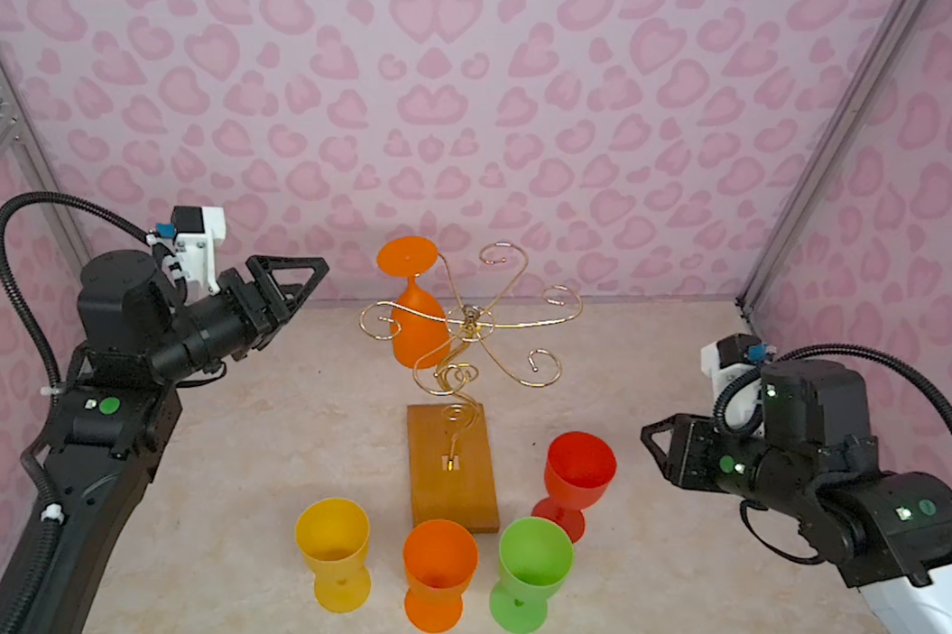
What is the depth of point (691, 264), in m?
1.207
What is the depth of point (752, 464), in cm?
57.4
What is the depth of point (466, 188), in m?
1.087
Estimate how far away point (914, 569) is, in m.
0.430
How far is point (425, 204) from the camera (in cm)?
110.6
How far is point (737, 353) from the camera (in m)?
0.612
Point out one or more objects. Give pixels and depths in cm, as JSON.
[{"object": "red wine glass", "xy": [579, 464], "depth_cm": 85.7}, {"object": "green wine glass", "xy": [537, 558], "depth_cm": 81.8}, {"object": "yellow wine glass", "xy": [334, 536], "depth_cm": 83.6}, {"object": "wooden rack base", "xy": [451, 481], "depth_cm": 99.0}, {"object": "gold wire glass rack", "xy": [448, 376], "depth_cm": 84.2}]
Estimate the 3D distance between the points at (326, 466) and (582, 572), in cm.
39.5
